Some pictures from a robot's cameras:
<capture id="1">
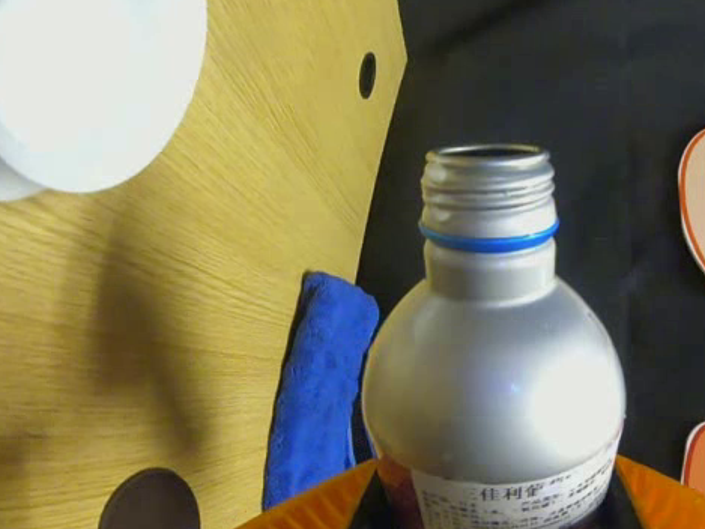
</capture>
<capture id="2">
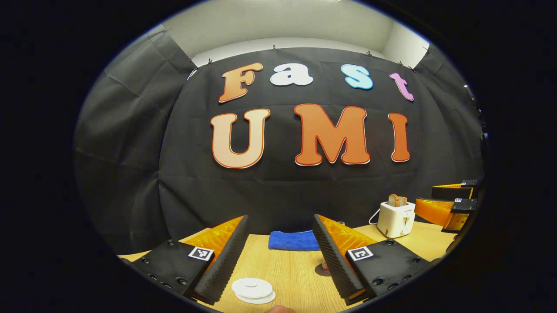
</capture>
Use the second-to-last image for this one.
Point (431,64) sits 62 cm from the camera.
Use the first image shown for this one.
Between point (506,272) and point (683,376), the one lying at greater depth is point (683,376).
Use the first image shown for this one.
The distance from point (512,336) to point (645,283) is 44 cm.
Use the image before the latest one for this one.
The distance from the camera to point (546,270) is 9 cm.
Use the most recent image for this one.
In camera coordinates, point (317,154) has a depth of 58 cm.
